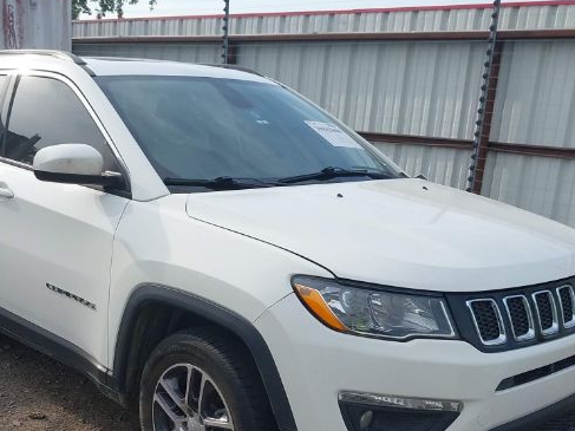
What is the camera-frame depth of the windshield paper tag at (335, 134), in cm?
421.1
